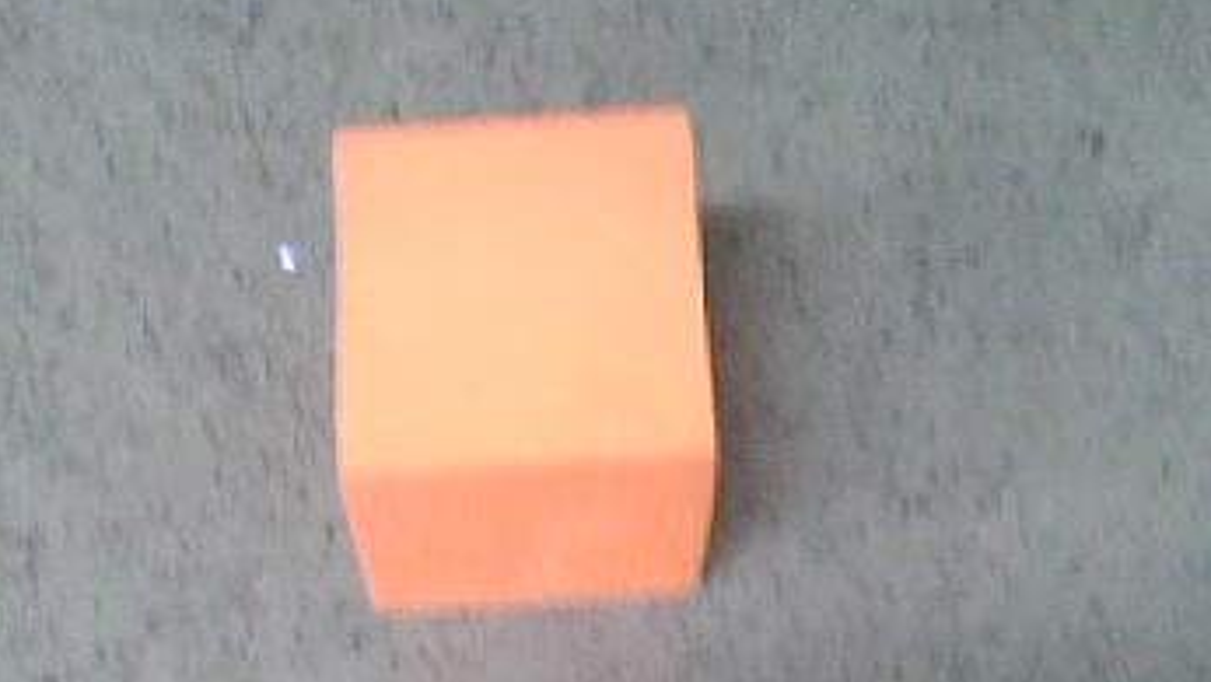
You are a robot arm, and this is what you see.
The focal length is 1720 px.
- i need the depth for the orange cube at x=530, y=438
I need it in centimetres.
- About 26.6 centimetres.
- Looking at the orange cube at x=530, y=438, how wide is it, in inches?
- About 2.3 inches.
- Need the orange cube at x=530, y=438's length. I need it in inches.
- About 3.4 inches.
